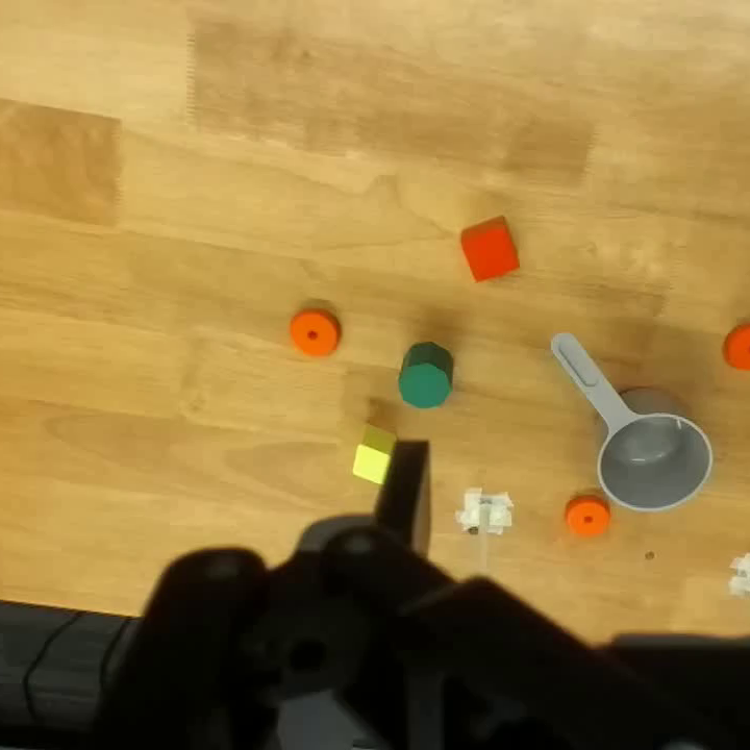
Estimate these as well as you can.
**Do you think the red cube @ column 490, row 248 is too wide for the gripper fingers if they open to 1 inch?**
Yes.

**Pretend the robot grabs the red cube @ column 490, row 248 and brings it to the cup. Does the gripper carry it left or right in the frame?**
Right.

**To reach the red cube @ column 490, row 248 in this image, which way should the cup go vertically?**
Up.

